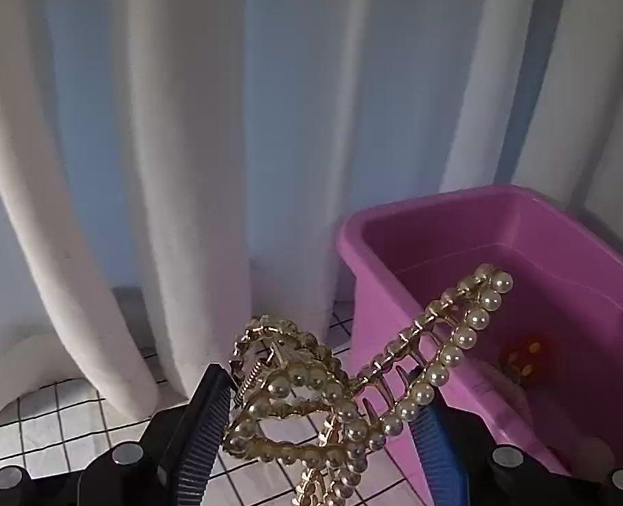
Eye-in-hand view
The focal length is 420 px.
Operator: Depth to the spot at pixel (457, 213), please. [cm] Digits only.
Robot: 37.0
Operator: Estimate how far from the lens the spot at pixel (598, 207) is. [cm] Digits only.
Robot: 43.8
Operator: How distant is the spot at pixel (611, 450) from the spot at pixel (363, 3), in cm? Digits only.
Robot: 46.6
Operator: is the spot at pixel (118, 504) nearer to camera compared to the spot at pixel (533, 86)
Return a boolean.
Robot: True
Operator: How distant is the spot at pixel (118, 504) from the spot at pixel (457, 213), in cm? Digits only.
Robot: 36.3
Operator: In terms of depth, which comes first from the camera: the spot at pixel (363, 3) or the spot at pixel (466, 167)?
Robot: spot at pixel (363, 3)
